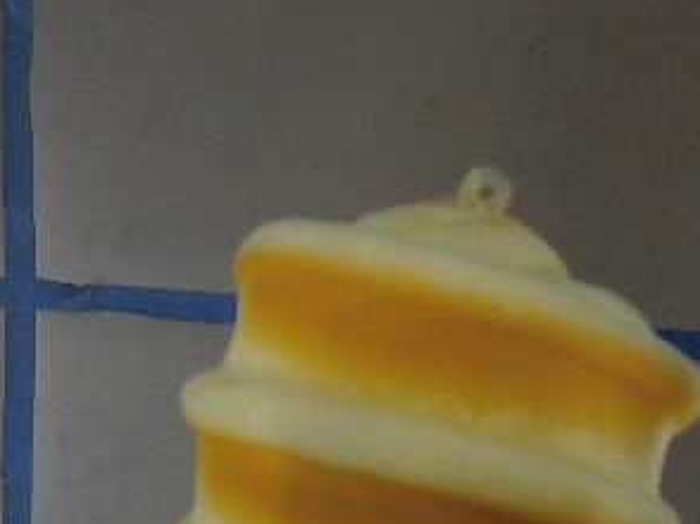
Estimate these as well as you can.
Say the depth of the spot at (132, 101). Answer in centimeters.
~33.5 centimetres
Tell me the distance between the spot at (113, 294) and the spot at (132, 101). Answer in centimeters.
~5.9 centimetres
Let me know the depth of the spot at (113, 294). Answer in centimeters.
~34.4 centimetres
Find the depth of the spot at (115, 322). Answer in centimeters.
~34.5 centimetres
